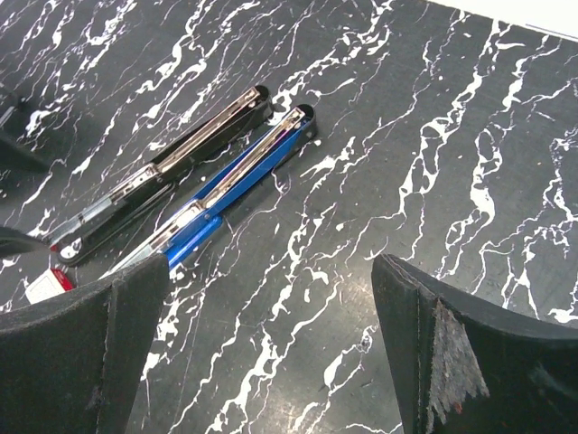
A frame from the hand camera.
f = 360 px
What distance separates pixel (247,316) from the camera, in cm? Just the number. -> 32.1
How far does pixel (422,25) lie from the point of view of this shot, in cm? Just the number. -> 36.5
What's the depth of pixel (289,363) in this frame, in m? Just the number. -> 0.300
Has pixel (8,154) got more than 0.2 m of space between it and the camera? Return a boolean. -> True
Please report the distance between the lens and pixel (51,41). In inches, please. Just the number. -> 20.5
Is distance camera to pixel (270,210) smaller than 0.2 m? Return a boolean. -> False
